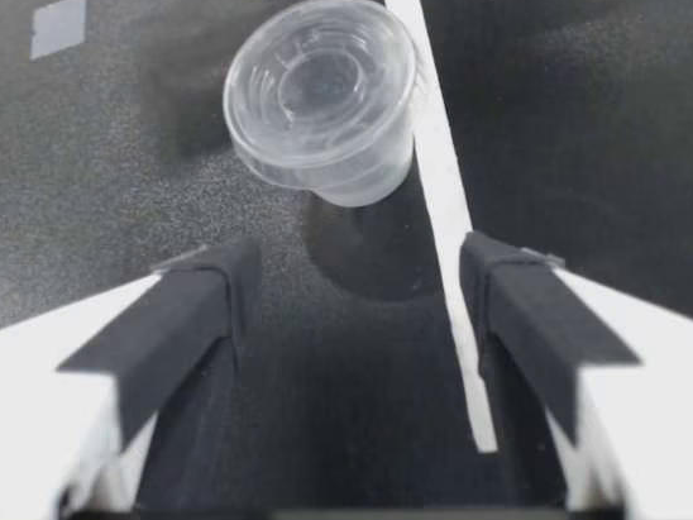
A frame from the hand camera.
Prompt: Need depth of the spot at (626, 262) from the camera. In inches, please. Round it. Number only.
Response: 7

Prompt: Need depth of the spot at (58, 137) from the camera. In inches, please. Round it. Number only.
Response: 9

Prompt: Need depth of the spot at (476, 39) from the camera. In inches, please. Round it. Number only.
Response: 8

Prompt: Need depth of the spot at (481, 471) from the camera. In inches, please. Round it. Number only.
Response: 6

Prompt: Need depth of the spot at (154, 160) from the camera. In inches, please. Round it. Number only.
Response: 9

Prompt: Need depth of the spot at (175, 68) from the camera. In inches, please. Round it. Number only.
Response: 9

